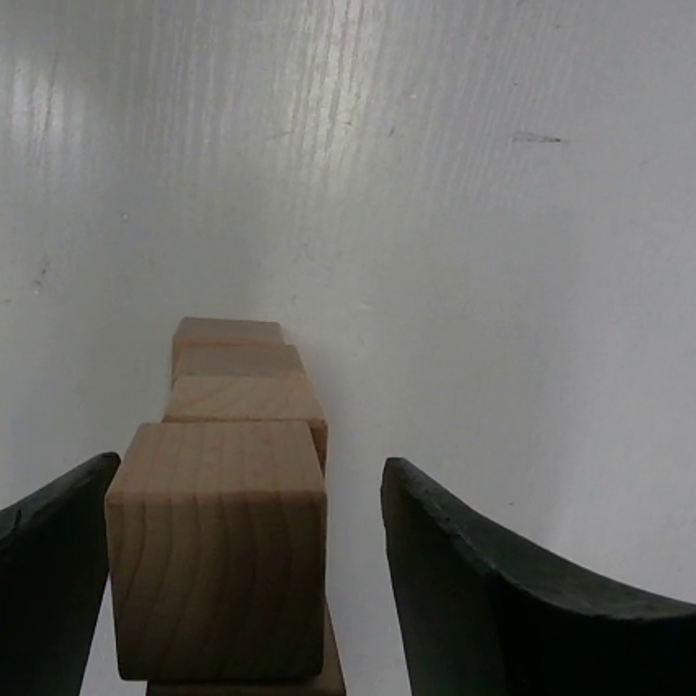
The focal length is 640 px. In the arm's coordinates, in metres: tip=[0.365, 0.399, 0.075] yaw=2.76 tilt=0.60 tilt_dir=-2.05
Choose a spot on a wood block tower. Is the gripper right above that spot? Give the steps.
Wood block tower: pixel (218, 489)
Going straight down, the gripper lands at: (250, 468)
Gap right in the picture ≈ -0.004 m
Gap up in the picture ≈ 0.022 m (measured in the arm's xy plane; from this camera angle, the point appears below the landing spot)
Picture right, in the arm's axes = (cos(yaw), sin(yaw)) = (cos(2.76), sin(2.76)) = (-0.928, 0.372)
Picture up, in the arm's axes = (-sin(yaw), cos(yaw)) = (-0.372, -0.928)
Move = gap right * picture right + gap up * picture up = -0.004 * (-0.928, 0.372) + 0.022 * (-0.372, -0.928) = (-0.004, -0.022) m
New position = tip + move = (0.365, 0.399) + (-0.004, -0.022) = (0.361, 0.377) m
Distance to move = sqrt((-0.004)^2 + (-0.022)^2) = 0.022 m
Lined up (within 0.02 m)? 0.022 >= 0.02, so no
